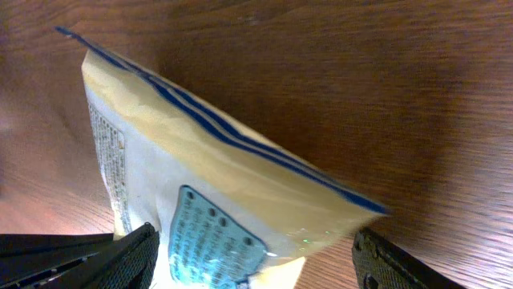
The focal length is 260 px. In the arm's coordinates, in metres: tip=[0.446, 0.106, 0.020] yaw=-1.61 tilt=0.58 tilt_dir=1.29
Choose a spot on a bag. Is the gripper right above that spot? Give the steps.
Bag: pixel (244, 208)
Where the gripper would land: (253, 239)
Error right in the image ≈ 0.000 m
Error up in the image ≈ 0.017 m
Image right, in the arm's axes = (cos(yaw), sin(yaw)) = (cos(-1.61), sin(-1.61)) = (-0.039, -0.999)
Image up, in the arm's axes = (-sin(yaw), cos(yaw)) = (0.999, -0.039)
Move = error right × image right + error up × image up = 0.000 × (-0.039, -0.999) + 0.017 × (0.999, -0.039) = (0.017, -0.001) m
Target = tip + move = (0.446, 0.106) + (0.017, -0.001) = (0.463, 0.105) m
Distance to move = √(0.017² + (-0.001)²) = 0.017 m
Lined up (within 0.02 m)? 0.017 < 0.02, so yes
